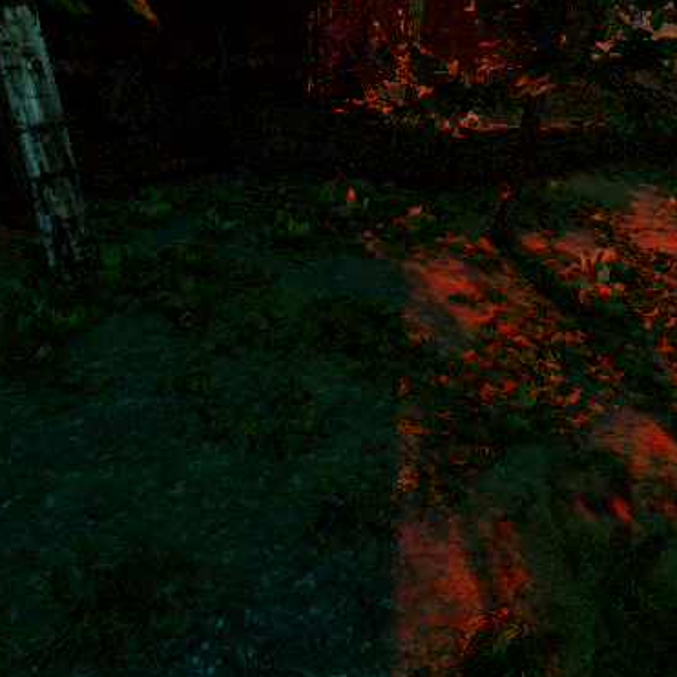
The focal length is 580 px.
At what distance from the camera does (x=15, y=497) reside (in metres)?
4.62

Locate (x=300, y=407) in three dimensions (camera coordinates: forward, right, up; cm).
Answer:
(550, -33, -63)

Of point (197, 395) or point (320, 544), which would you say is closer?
point (320, 544)

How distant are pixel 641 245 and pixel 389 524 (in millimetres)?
8050

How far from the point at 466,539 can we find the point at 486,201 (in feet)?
25.5

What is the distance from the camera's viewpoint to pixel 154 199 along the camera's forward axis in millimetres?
9513

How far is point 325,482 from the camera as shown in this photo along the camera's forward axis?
16.0ft

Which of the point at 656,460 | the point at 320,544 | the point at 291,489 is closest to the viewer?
the point at 320,544

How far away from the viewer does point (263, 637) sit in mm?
3795

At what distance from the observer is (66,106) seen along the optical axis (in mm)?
9571

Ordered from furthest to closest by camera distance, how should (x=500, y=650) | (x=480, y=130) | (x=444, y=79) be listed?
(x=444, y=79)
(x=480, y=130)
(x=500, y=650)

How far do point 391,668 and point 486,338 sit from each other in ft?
13.5

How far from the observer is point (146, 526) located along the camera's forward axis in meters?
4.41

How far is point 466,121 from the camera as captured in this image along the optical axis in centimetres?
1329

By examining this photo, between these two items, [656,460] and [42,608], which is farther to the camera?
[656,460]

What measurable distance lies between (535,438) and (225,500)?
2957mm

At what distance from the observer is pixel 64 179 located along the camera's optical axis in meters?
6.82

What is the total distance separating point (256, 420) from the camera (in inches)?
214

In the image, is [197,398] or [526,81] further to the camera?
[526,81]

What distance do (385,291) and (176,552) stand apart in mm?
4472

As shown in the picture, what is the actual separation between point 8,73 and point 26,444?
377cm

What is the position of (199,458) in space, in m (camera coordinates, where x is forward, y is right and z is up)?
(4.99, -1.12, -0.99)

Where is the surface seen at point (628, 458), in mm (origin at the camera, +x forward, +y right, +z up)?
(5484, 2833, -1165)
